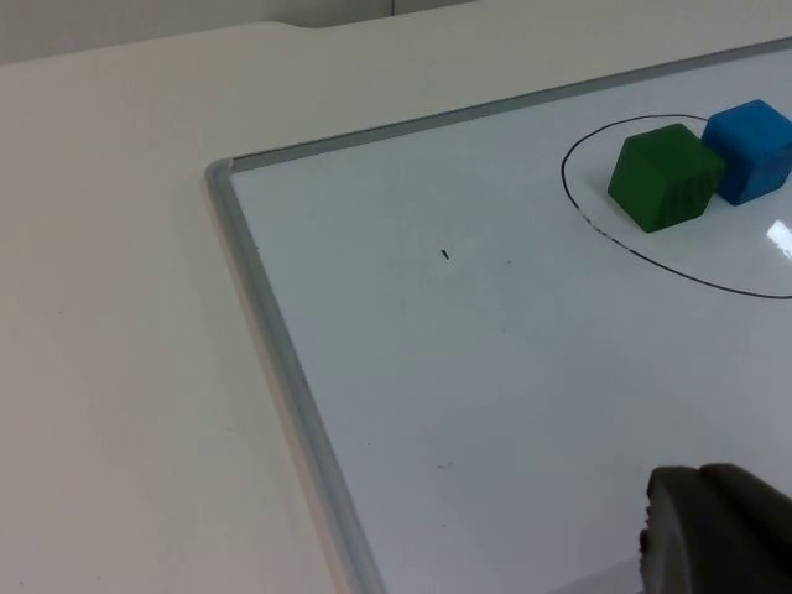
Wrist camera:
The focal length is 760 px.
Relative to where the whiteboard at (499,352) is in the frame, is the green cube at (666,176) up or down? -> Up
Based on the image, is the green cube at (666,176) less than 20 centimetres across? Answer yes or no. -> Yes
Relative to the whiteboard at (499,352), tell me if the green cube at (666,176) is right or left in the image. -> Right
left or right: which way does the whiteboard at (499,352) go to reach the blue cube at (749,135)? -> Right
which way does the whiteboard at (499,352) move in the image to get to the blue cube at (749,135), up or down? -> Up
